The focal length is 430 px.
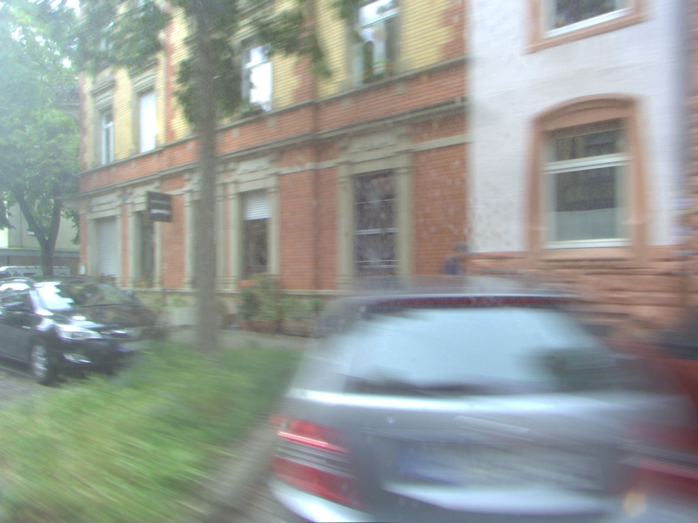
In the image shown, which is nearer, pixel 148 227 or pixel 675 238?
pixel 675 238

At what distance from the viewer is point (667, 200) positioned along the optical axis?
6.15 metres

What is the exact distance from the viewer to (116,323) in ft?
20.4

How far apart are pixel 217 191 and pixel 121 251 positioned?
11.4 meters

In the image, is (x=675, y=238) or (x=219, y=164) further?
(x=675, y=238)

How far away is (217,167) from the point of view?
4.98 meters

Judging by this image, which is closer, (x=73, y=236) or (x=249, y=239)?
(x=249, y=239)

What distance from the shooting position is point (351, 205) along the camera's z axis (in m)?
9.23

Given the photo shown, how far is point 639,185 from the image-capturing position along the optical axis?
6.38 meters

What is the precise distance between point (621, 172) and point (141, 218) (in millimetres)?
13481

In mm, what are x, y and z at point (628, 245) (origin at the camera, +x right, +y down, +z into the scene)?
(4297, -238, 6601)

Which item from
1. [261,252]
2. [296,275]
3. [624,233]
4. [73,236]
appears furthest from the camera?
[73,236]

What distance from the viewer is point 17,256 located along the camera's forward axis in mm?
32315

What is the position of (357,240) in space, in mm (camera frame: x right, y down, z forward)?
(171, -443, 9364)

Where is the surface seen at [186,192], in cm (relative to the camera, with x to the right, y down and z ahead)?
(-462, -189, 1225)

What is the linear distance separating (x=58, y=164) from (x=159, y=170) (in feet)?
22.1

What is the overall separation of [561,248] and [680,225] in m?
1.59

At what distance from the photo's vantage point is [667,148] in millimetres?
6171

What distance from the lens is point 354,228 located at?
9.27m

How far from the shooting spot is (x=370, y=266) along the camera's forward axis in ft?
30.0

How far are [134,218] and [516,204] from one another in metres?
12.1

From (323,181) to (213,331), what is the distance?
17.8ft

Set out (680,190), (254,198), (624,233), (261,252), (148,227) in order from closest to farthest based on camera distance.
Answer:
(680,190) → (624,233) → (254,198) → (148,227) → (261,252)
